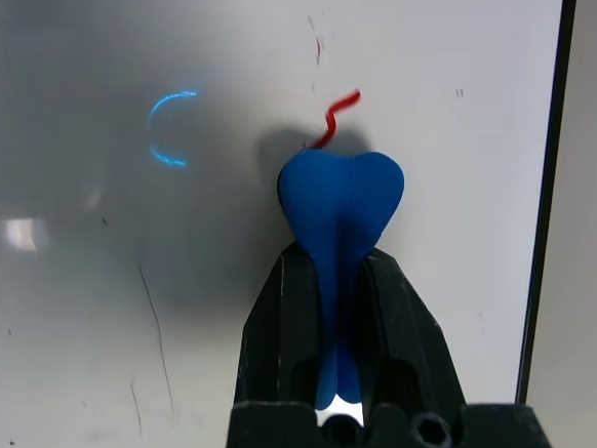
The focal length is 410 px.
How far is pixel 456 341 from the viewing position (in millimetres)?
151

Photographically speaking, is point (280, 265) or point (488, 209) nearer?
point (280, 265)

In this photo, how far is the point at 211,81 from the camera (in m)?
0.118

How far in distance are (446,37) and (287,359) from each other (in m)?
0.112

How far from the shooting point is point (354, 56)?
0.124 m

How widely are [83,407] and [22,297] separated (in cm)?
4.1

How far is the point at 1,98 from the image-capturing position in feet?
0.356

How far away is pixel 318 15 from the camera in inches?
4.74

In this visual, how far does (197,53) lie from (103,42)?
0.025m

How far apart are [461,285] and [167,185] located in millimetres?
107

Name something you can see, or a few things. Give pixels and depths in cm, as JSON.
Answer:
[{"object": "short red squiggle", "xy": [331, 122], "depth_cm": 12.7}, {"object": "blue eraser", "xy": [336, 203], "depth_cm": 10.8}]

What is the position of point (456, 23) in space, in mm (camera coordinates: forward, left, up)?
(128, -51, 64)

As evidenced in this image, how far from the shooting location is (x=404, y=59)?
127 mm

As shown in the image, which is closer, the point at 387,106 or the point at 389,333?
the point at 389,333

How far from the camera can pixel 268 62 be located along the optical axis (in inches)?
4.73

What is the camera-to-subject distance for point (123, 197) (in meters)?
0.120

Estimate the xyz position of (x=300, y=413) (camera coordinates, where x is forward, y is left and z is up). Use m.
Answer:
(0.062, 0.000, -0.029)

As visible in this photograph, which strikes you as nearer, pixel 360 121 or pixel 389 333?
pixel 389 333
